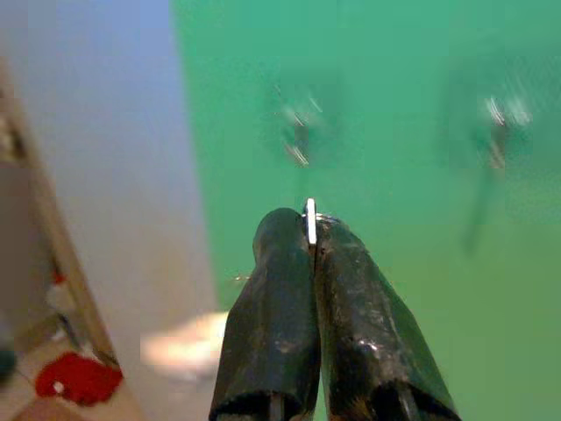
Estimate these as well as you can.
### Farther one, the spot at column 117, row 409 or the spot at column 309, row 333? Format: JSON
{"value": "spot at column 117, row 409"}

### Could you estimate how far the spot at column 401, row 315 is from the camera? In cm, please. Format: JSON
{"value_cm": 6.2}

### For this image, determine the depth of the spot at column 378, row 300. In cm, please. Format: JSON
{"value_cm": 6.3}

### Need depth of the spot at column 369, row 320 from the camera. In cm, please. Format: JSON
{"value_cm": 6.0}

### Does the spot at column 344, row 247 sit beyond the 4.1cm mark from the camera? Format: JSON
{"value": true}

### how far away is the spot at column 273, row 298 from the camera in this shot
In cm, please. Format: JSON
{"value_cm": 6.3}

